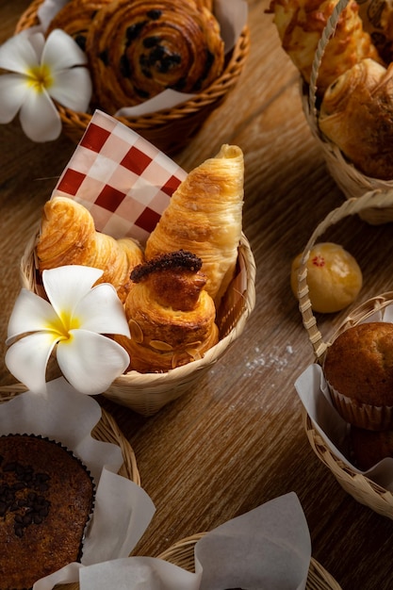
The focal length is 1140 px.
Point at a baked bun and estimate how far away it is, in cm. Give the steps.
Location: (169, 314)
Edge pixels: (158, 371), (179, 251)
Size in pixels = sqrt((179 - 158)^2 + (371 - 251)^2) = 122 px
Physical size ≈ 7.3 cm
Depth = focal length * physical size / size in pixels = 1140 * 7.3 / 122 = 68.2 cm
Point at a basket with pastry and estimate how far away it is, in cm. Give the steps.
Location: (156, 260)
Edge pixels: (103, 113), (199, 379)
Size in pixels = sqrt((199 - 103)^2 + (379 - 113)^2) = 283 px
Physical size ≈ 17.6 cm
Depth = focal length * physical size / size in pixels = 1140 * 17.6 / 283 = 70.9 cm
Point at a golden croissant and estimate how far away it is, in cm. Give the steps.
Location: (205, 218)
Edge pixels: (217, 306), (222, 146)
Size in pixels = sqrt((222 - 217)^2 + (306 - 146)^2) = 160 px
Physical size ≈ 10.0 cm
Depth = focal length * physical size / size in pixels = 1140 * 10.0 / 160 = 71.2 cm
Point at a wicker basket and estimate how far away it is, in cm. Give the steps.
Location: (180, 376)
Edge pixels: (25, 287), (244, 325)
Size in pixels = sqrt((244 - 25)^2 + (325 - 287)^2) = 222 px
Physical size ≈ 13.7 cm
Depth = focal length * physical size / size in pixels = 1140 * 13.7 / 222 = 70.4 cm
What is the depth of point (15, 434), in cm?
72.7
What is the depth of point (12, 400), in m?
0.723
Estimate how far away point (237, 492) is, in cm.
73.0
